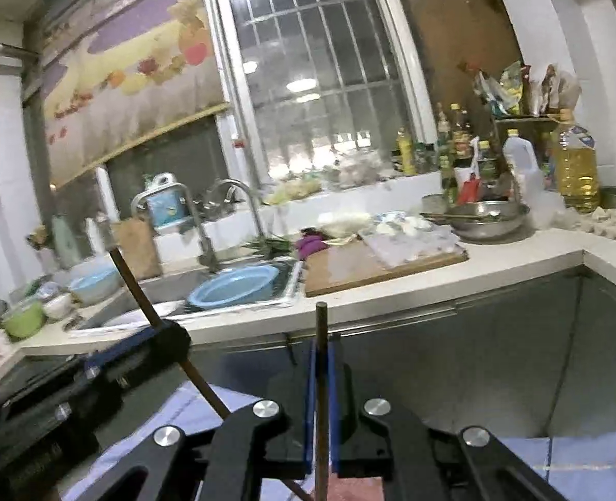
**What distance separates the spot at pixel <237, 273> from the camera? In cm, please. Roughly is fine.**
96 cm

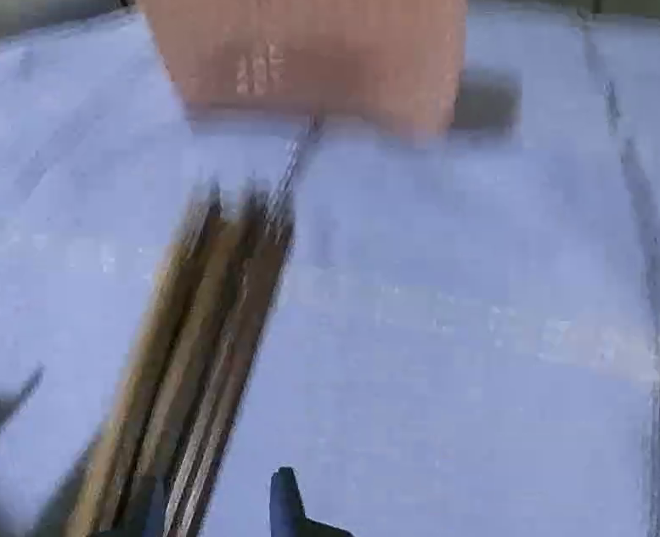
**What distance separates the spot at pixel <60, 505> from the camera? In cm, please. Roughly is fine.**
14 cm

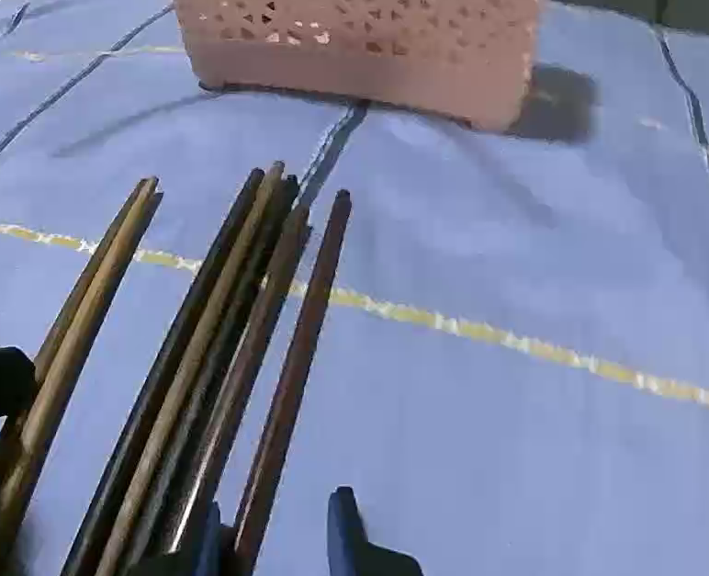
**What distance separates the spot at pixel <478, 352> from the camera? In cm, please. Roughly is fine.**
15 cm

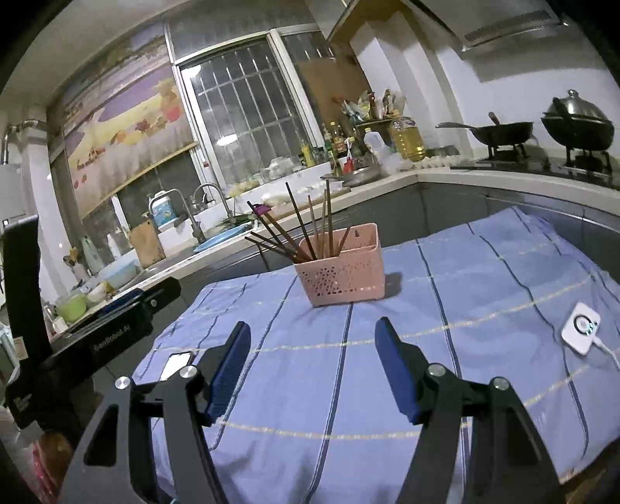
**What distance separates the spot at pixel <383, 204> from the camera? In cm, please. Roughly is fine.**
94 cm

